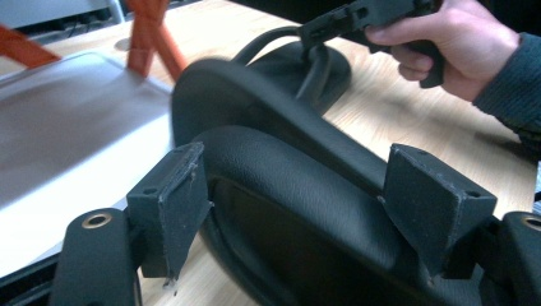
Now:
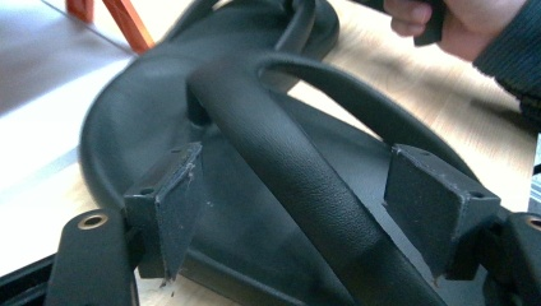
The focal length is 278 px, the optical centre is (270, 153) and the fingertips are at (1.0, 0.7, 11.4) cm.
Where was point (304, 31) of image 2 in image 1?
[321, 78]
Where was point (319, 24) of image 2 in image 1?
[334, 71]
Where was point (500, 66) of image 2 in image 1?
[495, 106]
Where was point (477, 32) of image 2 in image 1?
[473, 79]
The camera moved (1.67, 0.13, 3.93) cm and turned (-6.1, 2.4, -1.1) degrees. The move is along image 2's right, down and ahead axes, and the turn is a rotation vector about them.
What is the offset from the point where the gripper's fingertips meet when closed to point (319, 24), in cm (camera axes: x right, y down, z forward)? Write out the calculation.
Match in image 1: (334, 71)
Lens distortion: small
Corrected for the turn = (334, 71) rotated by (6.1, -2.4, 1.1) degrees = (326, 40)
Shift in y = 40 - 24 = 16 px
Pixels from centre = 40 - 153 = -113 px
Depth = (focal length * move down - pixels from centre * move ahead) / shift = (278 * 0.13 - (-113) * 3.93) / 16 = (36.14 - (-444.09)) / 16 = 480.23 / 16 = 30.0 cm
Right of the camera = (x - centre x) * depth / focal length = (319 - 270) * 30.0 / 278 = 5.3 cm
Down from the camera = (y - centre y) * depth / focal length = (24 - 153) * 30.0 / 278 = -13.9 cm
From the fingertips = (right, down, depth) - fingertips = (5.3, -13.9, 30.0) - (1.0, 0.7, 11.4) = (4.3, -14.6, 18.6) cm
Would the fingertips close on that exact spot? no
